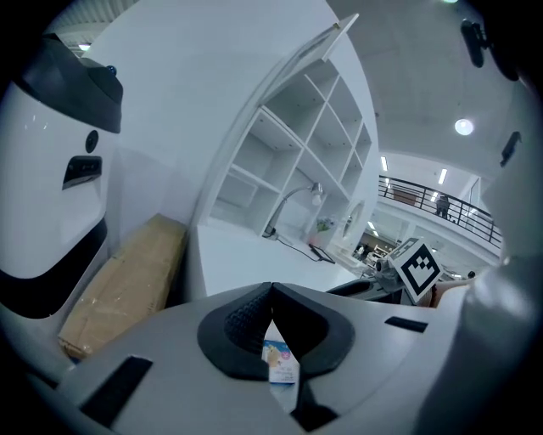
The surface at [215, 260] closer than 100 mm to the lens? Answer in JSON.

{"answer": false}

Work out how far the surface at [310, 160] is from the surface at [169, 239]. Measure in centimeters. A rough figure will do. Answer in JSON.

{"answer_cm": 76}

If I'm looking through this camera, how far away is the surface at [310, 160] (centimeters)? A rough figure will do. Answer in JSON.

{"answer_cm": 66}

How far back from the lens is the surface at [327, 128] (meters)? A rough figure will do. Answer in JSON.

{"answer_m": 0.71}

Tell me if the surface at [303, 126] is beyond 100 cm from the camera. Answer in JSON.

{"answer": false}

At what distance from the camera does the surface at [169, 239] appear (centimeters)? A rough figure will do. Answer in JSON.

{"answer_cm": 39}

